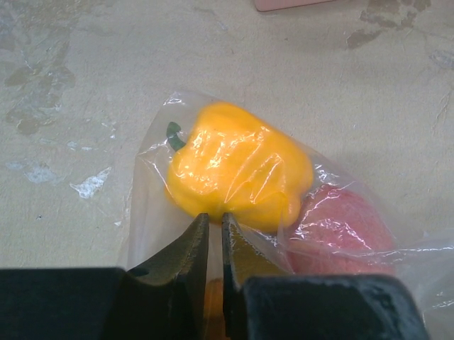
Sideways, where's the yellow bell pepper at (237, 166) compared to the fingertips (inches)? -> right by 0.5 in
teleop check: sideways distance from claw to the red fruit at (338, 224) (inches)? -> right by 3.5 in
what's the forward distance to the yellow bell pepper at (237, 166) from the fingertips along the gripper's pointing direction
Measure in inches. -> 0.8 in
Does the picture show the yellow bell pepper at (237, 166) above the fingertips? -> yes
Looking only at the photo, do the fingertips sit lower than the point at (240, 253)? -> no
